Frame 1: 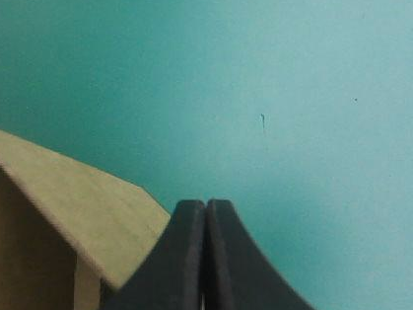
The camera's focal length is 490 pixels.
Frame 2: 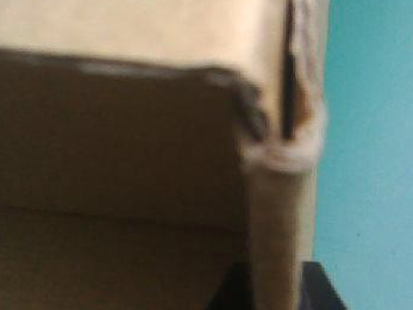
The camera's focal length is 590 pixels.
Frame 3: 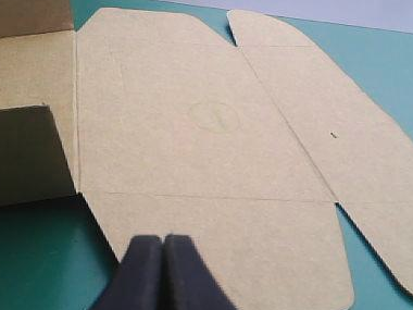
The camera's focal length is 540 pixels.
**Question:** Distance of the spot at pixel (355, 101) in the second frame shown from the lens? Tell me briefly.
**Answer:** 28.1cm, roughly.

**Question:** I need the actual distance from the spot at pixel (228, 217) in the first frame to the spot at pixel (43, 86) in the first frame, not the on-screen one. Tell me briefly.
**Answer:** I'd say 25.0cm.

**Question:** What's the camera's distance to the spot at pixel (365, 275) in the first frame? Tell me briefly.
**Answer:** It's 28.5cm away.

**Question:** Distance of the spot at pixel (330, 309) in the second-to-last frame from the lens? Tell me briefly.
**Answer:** 9.6cm or so.

